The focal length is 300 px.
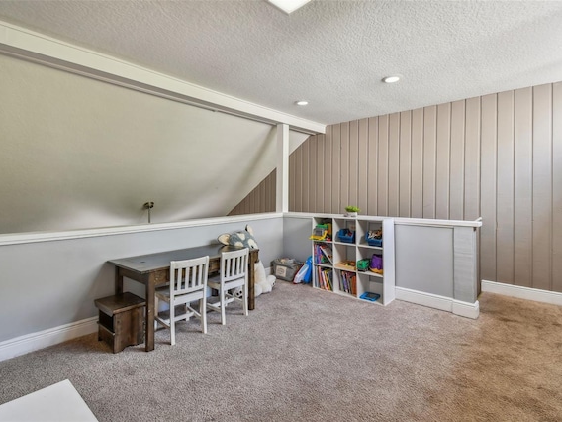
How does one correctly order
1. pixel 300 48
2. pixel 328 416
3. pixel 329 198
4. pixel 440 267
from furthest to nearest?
pixel 329 198
pixel 440 267
pixel 300 48
pixel 328 416

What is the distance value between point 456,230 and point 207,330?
8.57 ft

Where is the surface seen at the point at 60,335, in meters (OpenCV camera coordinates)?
(-1.82, 1.03, 2.47)

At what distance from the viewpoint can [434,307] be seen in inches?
126

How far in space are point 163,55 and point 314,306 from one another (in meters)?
2.85

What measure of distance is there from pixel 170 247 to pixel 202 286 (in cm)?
81

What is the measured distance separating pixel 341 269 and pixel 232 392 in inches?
84.2

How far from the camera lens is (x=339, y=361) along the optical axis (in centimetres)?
221

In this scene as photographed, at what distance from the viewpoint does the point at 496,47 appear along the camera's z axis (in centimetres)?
248

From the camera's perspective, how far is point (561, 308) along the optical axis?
3.18 metres

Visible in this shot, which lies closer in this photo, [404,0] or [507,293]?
[404,0]

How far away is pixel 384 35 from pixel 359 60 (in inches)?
16.8

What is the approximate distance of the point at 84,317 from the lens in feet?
8.52

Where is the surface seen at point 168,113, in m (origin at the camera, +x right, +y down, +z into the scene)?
(-1.35, -1.17, 3.59)

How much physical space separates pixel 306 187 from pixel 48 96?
12.5 feet

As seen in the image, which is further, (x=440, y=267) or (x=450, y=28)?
(x=440, y=267)

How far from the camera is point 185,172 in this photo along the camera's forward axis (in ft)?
15.6

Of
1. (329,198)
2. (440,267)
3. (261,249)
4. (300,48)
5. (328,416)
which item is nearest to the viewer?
(328,416)

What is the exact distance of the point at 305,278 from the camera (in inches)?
160

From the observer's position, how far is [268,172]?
586cm

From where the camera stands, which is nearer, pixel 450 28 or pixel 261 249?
pixel 450 28

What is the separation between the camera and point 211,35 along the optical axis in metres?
2.29

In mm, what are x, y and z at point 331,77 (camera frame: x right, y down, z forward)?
(530, -1384, 3097)
